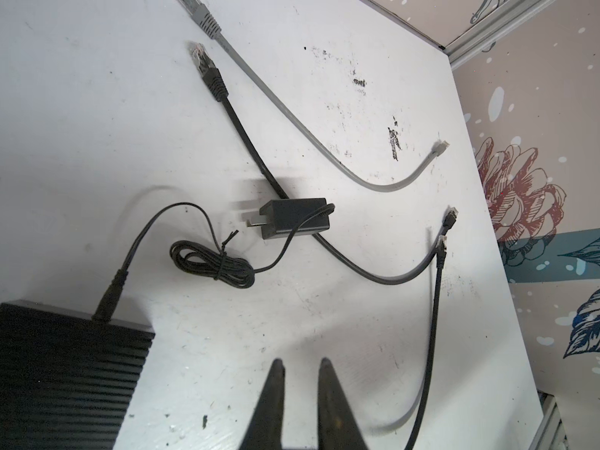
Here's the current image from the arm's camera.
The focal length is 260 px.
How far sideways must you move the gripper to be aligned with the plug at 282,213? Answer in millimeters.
left 11

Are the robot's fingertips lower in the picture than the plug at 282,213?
yes

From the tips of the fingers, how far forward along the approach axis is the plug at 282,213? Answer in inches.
4.7

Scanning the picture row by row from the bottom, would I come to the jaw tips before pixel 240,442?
no

